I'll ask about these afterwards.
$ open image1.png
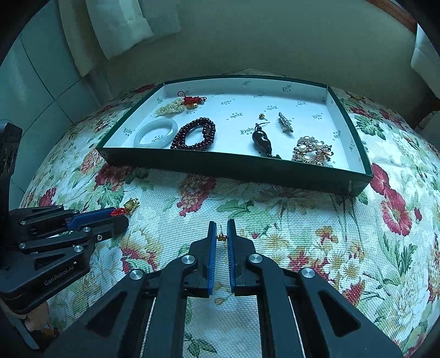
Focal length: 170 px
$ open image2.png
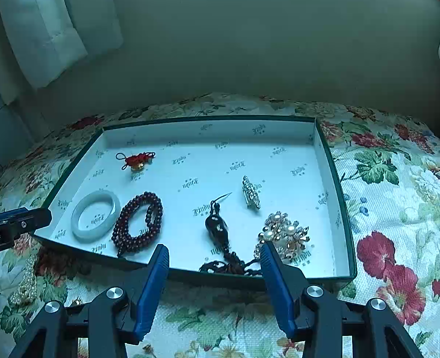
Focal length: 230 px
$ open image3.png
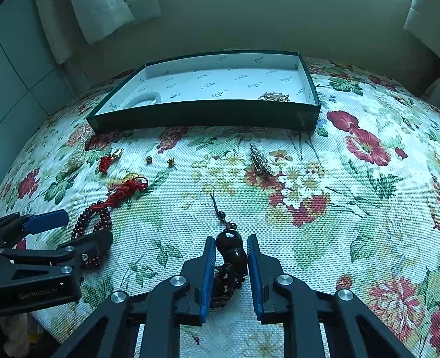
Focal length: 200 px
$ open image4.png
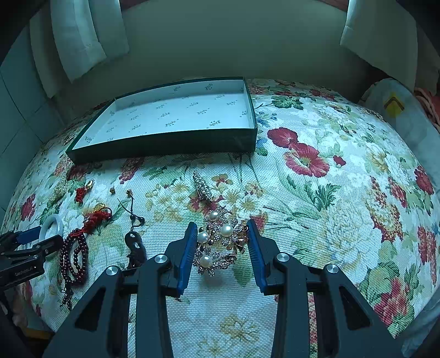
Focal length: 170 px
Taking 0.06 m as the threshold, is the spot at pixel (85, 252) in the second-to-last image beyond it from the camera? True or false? true
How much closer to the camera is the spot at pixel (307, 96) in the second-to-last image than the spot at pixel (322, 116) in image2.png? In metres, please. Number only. 0.136
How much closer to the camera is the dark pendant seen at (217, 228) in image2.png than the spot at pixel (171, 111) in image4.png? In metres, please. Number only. 0.098
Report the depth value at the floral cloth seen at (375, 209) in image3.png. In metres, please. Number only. 0.135
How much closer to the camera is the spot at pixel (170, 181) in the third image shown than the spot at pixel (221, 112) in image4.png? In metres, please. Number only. 0.084
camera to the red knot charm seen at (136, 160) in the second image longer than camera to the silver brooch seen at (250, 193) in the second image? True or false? true
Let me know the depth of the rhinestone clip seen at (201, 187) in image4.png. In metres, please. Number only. 0.167
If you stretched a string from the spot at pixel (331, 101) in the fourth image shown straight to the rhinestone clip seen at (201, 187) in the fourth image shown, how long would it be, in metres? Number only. 0.429
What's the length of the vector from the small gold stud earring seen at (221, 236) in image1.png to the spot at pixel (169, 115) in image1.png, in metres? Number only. 0.225
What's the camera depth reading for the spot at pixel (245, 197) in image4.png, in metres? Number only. 0.169
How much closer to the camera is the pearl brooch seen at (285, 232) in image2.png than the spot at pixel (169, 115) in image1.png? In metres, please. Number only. 0.080
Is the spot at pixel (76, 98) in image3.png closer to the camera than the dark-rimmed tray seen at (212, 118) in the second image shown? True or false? false
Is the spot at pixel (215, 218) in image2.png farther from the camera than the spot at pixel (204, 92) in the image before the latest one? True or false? false
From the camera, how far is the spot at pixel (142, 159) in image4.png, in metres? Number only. 0.217
